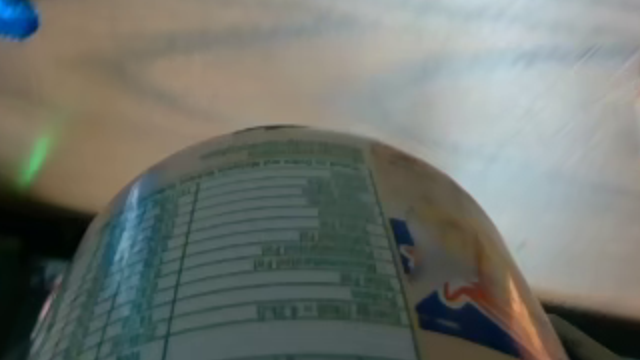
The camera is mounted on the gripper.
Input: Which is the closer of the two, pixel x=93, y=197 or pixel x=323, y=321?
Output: pixel x=323, y=321
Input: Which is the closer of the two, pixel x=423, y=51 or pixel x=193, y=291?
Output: pixel x=193, y=291
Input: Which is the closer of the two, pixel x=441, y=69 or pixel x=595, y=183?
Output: pixel x=441, y=69
